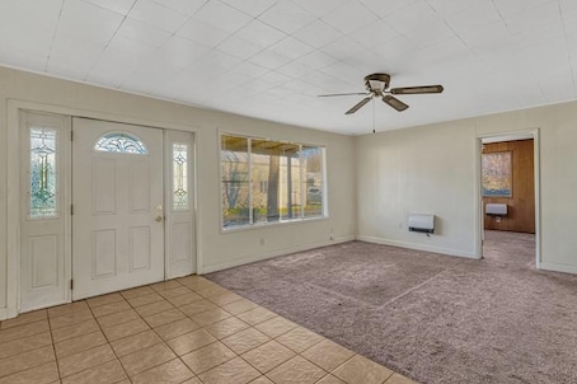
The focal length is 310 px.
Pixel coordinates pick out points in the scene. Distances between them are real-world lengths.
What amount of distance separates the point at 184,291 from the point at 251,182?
6.93 ft

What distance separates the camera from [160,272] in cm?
447

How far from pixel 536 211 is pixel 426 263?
6.15 ft

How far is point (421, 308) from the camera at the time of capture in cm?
315

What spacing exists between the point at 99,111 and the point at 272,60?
2306 mm

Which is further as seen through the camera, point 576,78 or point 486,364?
point 576,78

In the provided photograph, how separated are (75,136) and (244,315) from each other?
280 centimetres

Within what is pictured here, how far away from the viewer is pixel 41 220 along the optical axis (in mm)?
3670

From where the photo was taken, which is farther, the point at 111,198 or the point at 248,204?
the point at 248,204

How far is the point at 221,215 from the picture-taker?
4984mm

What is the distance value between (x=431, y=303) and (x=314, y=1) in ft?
10.1

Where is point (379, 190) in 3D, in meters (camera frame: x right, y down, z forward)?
(2.05, -0.04, 6.69)

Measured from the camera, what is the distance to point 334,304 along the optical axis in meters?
3.38

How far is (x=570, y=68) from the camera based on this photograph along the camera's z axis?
115 inches

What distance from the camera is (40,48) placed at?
299cm

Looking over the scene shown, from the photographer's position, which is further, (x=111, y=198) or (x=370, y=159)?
(x=370, y=159)

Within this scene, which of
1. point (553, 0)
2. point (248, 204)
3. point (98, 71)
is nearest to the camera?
point (553, 0)

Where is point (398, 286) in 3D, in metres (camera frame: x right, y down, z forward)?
(1.43, 1.21, 3.86)

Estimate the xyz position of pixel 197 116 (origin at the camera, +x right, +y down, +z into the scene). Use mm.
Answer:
(-1283, -1110, 4732)

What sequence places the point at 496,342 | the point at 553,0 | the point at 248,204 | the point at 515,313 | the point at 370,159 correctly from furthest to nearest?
the point at 370,159
the point at 248,204
the point at 515,313
the point at 496,342
the point at 553,0

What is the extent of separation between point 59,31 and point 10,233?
2076mm

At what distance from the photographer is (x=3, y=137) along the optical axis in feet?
11.2

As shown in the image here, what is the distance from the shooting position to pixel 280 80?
3531 millimetres
